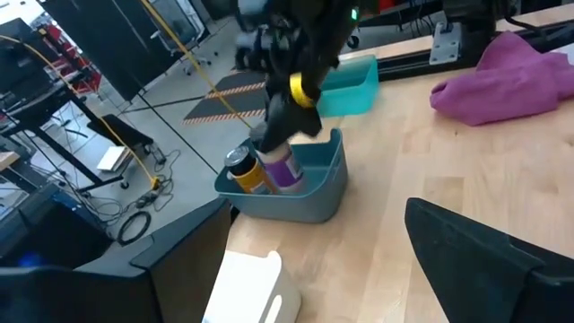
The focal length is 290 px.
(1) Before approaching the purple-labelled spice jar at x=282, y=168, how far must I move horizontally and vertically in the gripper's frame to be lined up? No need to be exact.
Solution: 2 centimeters to the left and 9 centimeters down
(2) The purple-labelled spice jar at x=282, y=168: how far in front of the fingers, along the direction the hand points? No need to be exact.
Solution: 28 centimeters
